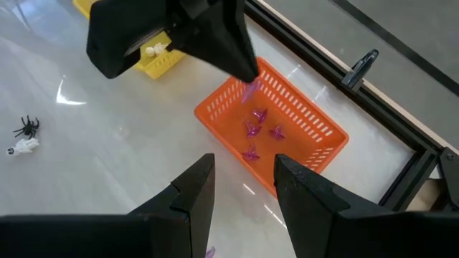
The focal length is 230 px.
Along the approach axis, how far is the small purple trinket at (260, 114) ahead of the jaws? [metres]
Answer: 0.221 m.
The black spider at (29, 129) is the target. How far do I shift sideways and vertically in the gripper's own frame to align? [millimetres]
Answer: Left 282 mm and down 56 mm.
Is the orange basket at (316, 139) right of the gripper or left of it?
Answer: Right.
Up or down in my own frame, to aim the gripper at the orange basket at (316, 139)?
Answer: Down.
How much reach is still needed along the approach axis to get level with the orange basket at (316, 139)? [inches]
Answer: 7.6 in.
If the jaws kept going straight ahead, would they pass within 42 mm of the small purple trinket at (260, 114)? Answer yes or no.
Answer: No.
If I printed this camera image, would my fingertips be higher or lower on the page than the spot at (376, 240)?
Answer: Higher.
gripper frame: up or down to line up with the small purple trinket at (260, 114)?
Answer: Down.
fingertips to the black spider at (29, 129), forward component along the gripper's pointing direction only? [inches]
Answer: 7.8 in.
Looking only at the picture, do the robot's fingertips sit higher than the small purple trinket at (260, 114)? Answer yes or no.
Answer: No.
